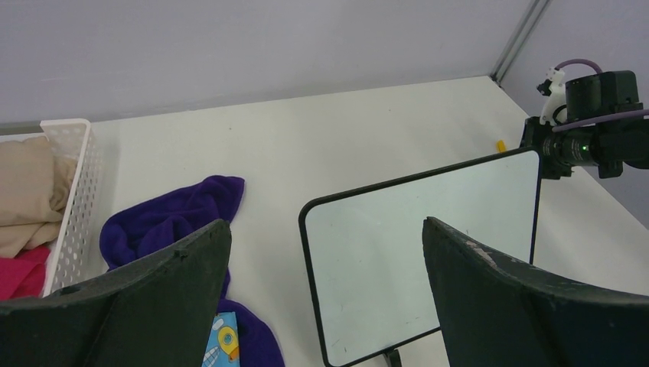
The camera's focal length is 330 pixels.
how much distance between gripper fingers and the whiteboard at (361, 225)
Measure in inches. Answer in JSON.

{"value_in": 7.1}

